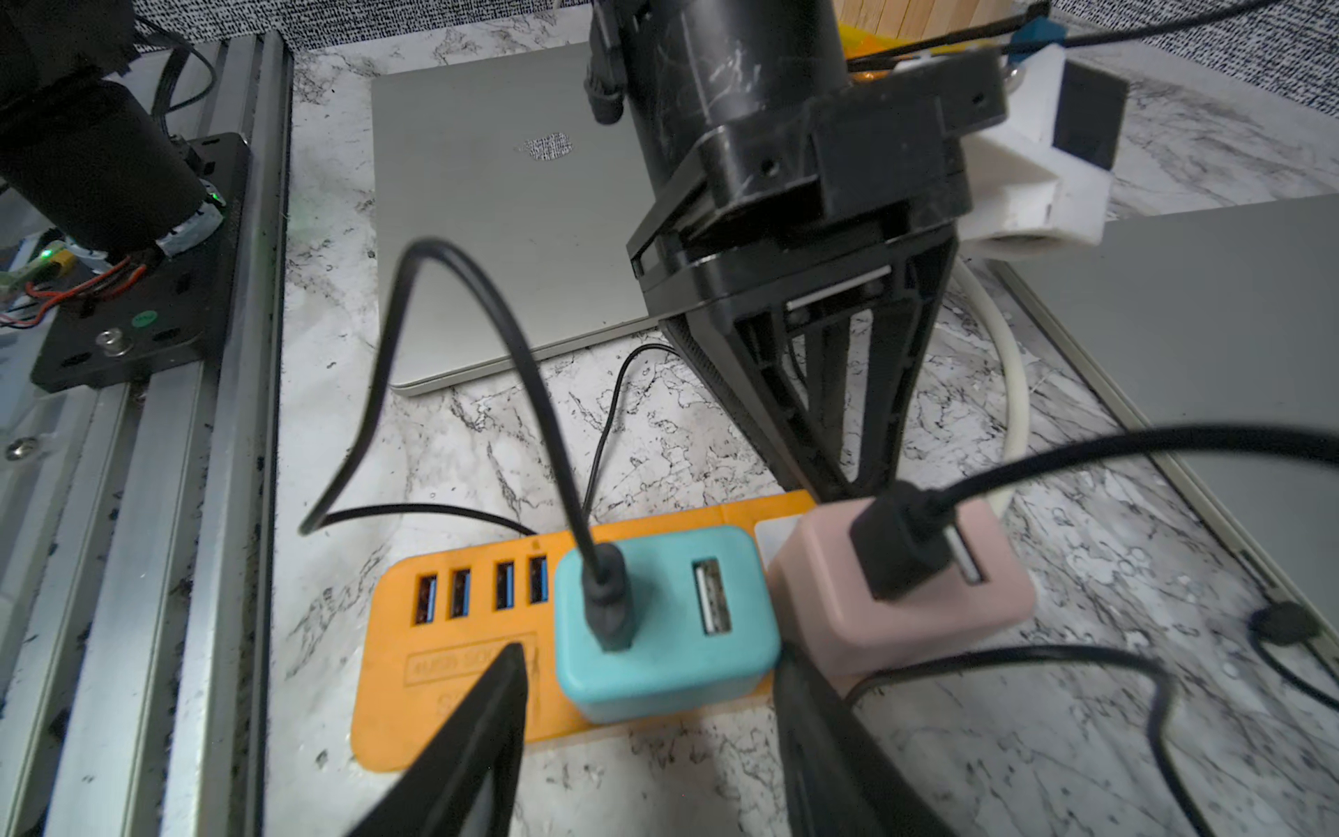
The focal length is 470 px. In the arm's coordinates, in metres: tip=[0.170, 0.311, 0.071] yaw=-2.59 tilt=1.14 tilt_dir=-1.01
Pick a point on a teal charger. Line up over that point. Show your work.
Teal charger: pixel (681, 623)
Where the gripper would land: (656, 674)
Gap right in the image ≈ 0.005 m
Gap up in the image ≈ 0.004 m
Image right, in the arm's axes = (cos(yaw), sin(yaw)) = (cos(-2.59), sin(-2.59)) = (-0.852, -0.524)
Image up, in the arm's axes = (-sin(yaw), cos(yaw)) = (0.524, -0.852)
Move = gap right * image right + gap up * image up = 0.005 * (-0.852, -0.524) + 0.004 * (0.524, -0.852) = (-0.002, -0.006) m
Goal = tip + move = (0.170, 0.311) + (-0.002, -0.006) = (0.168, 0.305) m
Length of the move = sqrt((-0.002)^2 + (-0.006)^2) = 0.006 m
Lined up before the move (within 0.02 m)? 0.006 < 0.02, so yes
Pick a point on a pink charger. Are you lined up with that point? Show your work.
Pink charger: pixel (943, 623)
Where the gripper would land: (656, 674)
Gap right in the image ≈ 0.052 m
Gap up in the image ≈ 0.004 m
Image right, in the arm's axes = (cos(yaw), sin(yaw)) = (cos(-2.59), sin(-2.59)) = (-0.852, -0.524)
Image up, in the arm's axes = (-sin(yaw), cos(yaw)) = (0.524, -0.852)
Move = gap right * image right + gap up * image up = 0.052 * (-0.852, -0.524) + 0.004 * (0.524, -0.852) = (-0.042, -0.031) m
Goal = tip + move = (0.170, 0.311) + (-0.042, -0.031) = (0.128, 0.280) m
Length of the move = sqrt((-0.042)^2 + (-0.031)^2) = 0.052 m
Lined up (within 0.02 m)? 0.052 >= 0.02, so no
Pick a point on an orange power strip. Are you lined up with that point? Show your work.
Orange power strip: pixel (463, 653)
Where the gripper would land: (656, 674)
Gap right in the image ≈ -0.051 m
Gap up in the image ≈ 0.009 m
Image right, in the arm's axes = (cos(yaw), sin(yaw)) = (cos(-2.59), sin(-2.59)) = (-0.852, -0.524)
Image up, in the arm's axes = (-sin(yaw), cos(yaw)) = (0.524, -0.852)
Move = gap right * image right + gap up * image up = -0.051 * (-0.852, -0.524) + 0.009 * (0.524, -0.852) = (0.048, 0.019) m
Goal = tip + move = (0.170, 0.311) + (0.048, 0.019) = (0.218, 0.330) m
Length of the move = sqrt(0.048^2 + 0.019^2) = 0.052 m
Lined up (within 0.02 m)? 0.052 >= 0.02, so no
